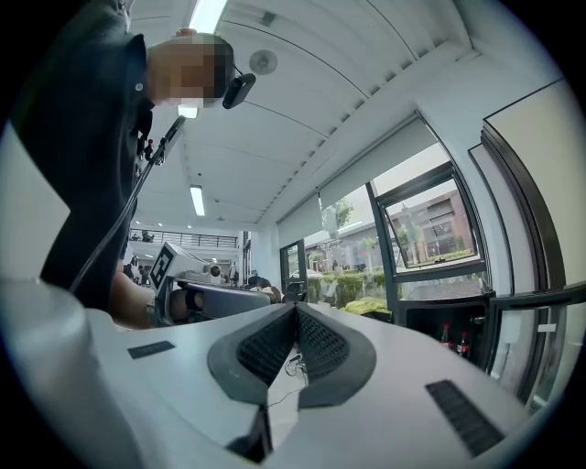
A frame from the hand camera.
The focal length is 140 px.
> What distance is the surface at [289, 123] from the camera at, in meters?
1.46
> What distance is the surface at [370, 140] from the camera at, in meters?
1.37
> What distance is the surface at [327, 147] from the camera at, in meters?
1.73
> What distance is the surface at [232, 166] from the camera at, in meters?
2.06
